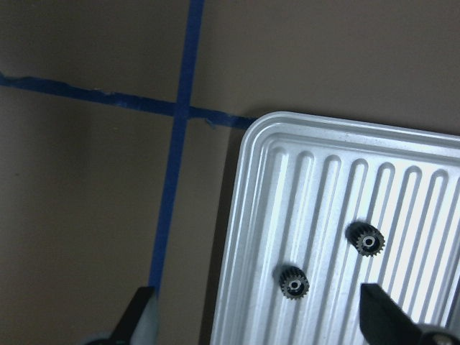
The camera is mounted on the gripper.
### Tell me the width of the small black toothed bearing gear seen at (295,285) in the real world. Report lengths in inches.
roughly 0.8 in

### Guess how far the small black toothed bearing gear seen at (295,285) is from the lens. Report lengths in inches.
Maybe 9.8 in.

